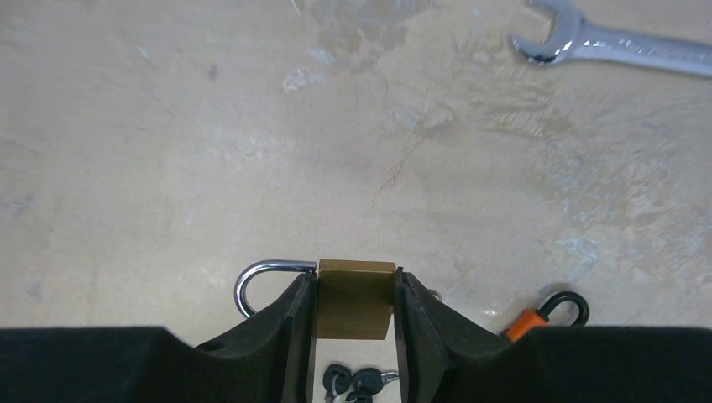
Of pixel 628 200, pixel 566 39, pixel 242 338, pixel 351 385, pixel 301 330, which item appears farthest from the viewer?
pixel 351 385

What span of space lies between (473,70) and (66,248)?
1.114 feet

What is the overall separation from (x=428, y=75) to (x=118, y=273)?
0.930 ft

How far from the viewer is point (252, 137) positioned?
265mm

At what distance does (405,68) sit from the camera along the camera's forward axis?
0.823 feet

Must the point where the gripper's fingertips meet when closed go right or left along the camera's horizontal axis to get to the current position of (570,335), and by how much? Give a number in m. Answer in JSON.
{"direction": "right", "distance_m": 0.021}

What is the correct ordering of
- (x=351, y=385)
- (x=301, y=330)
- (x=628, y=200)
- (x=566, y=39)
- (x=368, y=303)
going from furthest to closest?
(x=351, y=385) → (x=628, y=200) → (x=566, y=39) → (x=368, y=303) → (x=301, y=330)

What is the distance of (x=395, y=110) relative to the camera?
0.256 m

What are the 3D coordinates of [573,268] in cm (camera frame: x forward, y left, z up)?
(26.6, -15.5, -4.5)

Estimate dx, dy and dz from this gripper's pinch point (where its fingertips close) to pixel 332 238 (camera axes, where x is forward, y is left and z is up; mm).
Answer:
(125, 20, 2)

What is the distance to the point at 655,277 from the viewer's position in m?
0.263

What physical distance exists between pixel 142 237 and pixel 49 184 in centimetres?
8.3

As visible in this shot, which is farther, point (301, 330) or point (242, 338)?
point (301, 330)

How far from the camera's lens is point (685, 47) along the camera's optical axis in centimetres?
23.3

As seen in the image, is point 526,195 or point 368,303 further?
point 526,195

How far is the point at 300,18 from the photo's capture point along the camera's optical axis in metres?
0.250

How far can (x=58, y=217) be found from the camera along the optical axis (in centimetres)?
28.5

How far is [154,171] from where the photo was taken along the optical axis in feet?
0.899

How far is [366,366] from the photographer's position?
11.37 inches

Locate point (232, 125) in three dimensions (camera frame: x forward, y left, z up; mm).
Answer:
(265, 95, 59)

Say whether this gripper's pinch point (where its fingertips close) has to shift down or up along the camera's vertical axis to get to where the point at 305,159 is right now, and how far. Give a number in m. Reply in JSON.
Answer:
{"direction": "up", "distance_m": 0.060}

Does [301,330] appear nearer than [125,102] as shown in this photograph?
Yes

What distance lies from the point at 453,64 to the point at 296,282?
19.5 centimetres

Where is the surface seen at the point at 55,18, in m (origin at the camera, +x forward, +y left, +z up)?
(0.260, 0.221, 0.135)

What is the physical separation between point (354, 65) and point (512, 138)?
0.398ft

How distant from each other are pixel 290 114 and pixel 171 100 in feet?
0.290

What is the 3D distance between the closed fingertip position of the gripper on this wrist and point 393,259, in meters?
0.128
